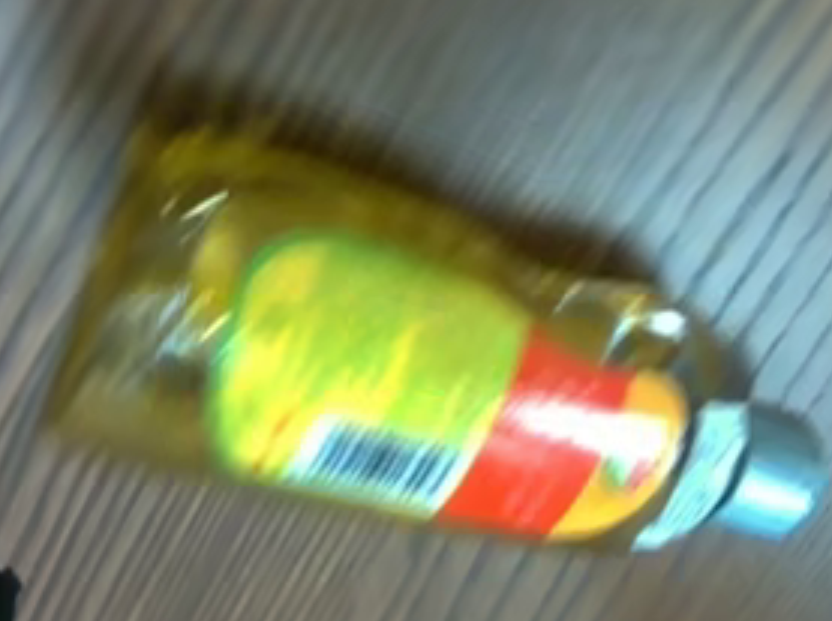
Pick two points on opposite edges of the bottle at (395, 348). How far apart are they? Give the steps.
True size ~ 15.8 cm
Edge pixels: (94, 273), (817, 454)
Apparent size = sqrt((817 - 94)**2 + (454 - 273)**2) = 745 px
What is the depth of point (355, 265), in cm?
17.2
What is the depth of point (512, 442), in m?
0.18
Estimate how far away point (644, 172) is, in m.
0.22
